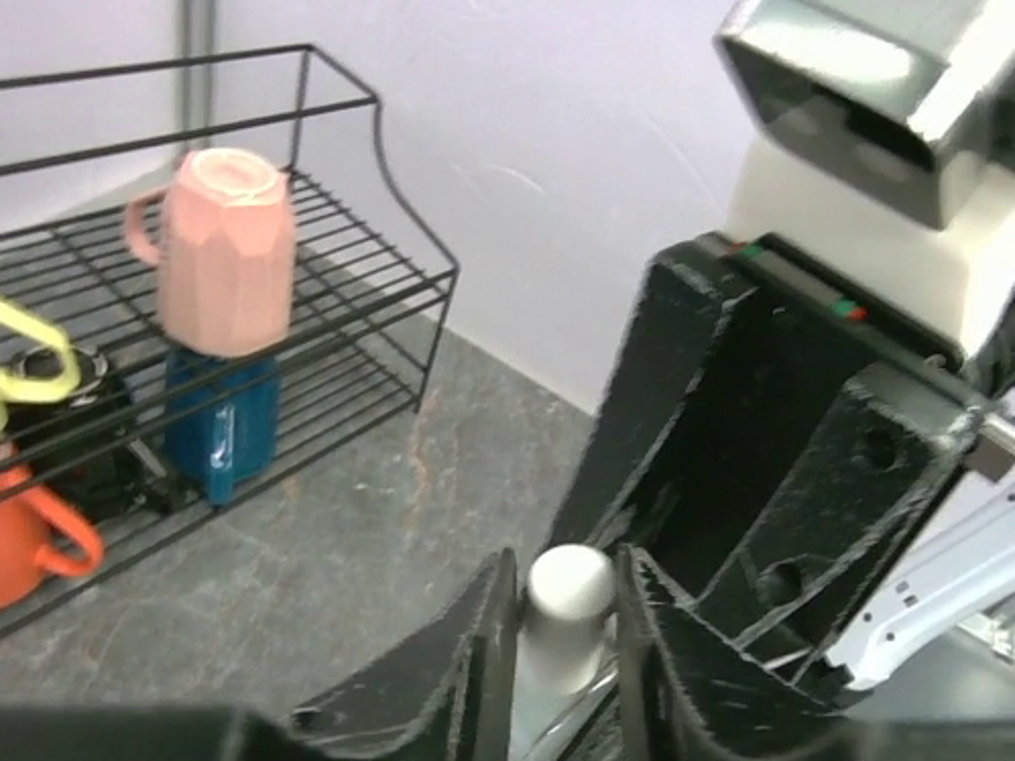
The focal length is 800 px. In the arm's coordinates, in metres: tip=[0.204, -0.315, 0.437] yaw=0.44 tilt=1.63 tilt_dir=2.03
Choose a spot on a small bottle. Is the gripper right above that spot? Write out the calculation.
Small bottle: pixel (570, 578)
Going straight down, the gripper lands at: (566, 567)
Gap right in the image ≈ -0.001 m
Gap up in the image ≈ -0.007 m
Image right, in the arm's axes = (cos(yaw), sin(yaw)) = (cos(0.44), sin(0.44)) = (0.905, 0.426)
Image up, in the arm's axes = (-sin(yaw), cos(yaw)) = (-0.426, 0.905)
Move = gap right × image right + gap up × image up = -0.001 × (0.905, 0.426) + (-0.007) × (-0.426, 0.905) = (0.002, -0.007) m
New position = tip + move = (0.204, -0.315) + (0.002, -0.007) = (0.206, -0.322) m
Distance to move = √(0.002² + (-0.007)²) = 0.007 m
Lined up (within 0.02 m)? 0.007 < 0.02, so yes
